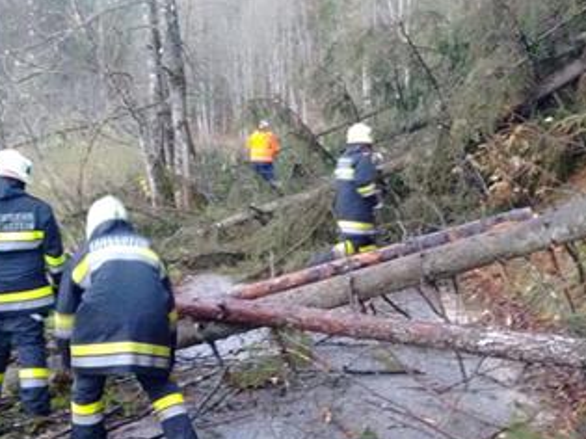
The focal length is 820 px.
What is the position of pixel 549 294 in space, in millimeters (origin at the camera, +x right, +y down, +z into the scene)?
(2034, 597, 6313)

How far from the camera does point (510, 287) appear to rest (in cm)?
599

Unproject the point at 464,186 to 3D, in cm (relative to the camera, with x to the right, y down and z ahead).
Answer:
(191, -36, 896)

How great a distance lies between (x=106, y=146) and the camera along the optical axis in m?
13.5

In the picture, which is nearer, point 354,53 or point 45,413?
point 45,413

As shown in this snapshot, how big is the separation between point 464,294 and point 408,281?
2.97 m

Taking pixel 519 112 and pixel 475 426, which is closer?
pixel 475 426

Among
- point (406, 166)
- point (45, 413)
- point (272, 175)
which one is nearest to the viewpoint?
point (45, 413)

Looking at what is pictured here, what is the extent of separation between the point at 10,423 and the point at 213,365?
1336 mm

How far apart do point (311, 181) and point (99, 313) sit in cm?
670

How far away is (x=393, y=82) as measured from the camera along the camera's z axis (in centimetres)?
1045

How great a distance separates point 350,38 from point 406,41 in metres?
0.71

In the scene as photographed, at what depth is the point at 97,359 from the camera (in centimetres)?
403

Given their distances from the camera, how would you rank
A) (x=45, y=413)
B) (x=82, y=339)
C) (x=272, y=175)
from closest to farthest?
(x=82, y=339) < (x=45, y=413) < (x=272, y=175)

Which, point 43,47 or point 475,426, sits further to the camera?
point 43,47

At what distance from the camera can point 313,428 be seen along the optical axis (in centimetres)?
464

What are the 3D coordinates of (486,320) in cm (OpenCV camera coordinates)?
(154, 81, 637)

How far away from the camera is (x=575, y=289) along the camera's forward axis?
21.5ft

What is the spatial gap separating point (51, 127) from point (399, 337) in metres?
8.95

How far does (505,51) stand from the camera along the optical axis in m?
9.38

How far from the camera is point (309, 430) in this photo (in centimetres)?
462

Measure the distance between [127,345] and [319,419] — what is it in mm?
1339

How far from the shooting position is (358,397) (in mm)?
5004
